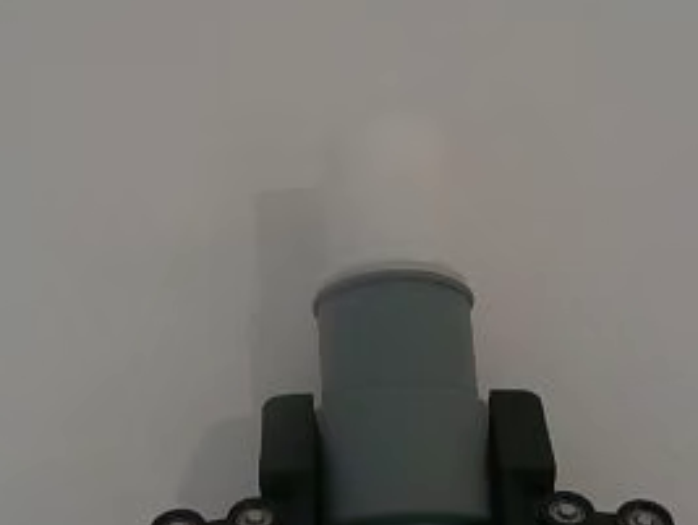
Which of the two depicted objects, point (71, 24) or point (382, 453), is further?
point (71, 24)

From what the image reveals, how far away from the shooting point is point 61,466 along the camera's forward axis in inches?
6.69

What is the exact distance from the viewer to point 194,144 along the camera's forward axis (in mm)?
198

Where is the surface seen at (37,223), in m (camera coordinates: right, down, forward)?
(-0.057, -0.007, 0.191)

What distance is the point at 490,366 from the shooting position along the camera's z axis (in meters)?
0.171

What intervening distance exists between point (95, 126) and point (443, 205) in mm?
69

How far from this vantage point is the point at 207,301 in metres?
0.183

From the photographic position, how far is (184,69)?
0.205 metres

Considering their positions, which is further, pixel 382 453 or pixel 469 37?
pixel 469 37

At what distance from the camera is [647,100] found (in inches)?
7.71

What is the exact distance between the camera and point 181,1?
0.698ft

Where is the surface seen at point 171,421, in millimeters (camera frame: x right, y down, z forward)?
(-30, 27, 173)

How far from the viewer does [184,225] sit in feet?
0.624

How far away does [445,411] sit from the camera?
0.489 feet

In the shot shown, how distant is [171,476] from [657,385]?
0.082 metres

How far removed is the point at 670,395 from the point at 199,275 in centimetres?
8.4

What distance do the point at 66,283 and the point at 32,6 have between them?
6.6 centimetres

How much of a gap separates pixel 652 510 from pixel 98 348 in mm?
96

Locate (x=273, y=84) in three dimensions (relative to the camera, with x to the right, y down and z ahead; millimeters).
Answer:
(-15, -34, 202)

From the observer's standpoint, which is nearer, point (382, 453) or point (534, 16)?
point (382, 453)
